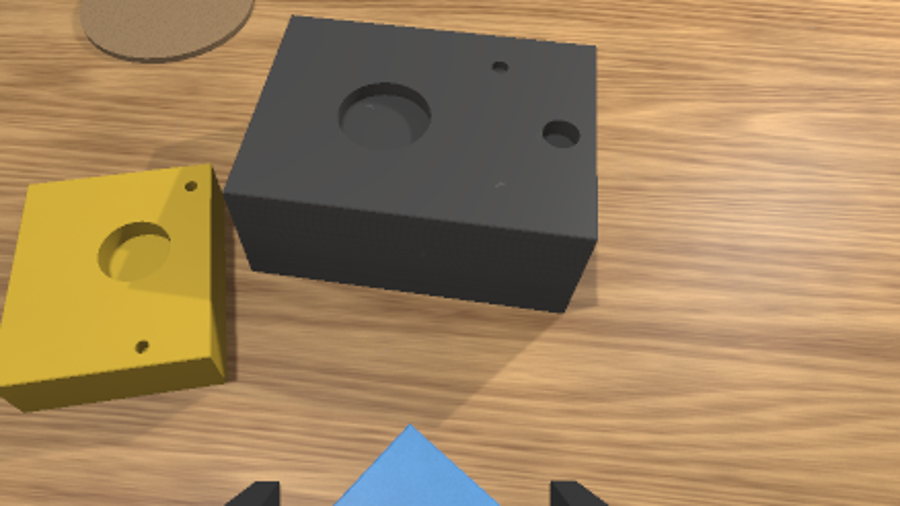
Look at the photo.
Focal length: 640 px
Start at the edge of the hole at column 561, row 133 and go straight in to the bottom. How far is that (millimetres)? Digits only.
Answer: 8
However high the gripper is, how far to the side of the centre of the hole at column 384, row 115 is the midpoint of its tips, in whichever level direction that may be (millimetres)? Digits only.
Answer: 157
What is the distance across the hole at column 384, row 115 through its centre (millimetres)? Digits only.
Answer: 38
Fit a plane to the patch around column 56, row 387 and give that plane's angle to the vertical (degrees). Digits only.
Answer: 2
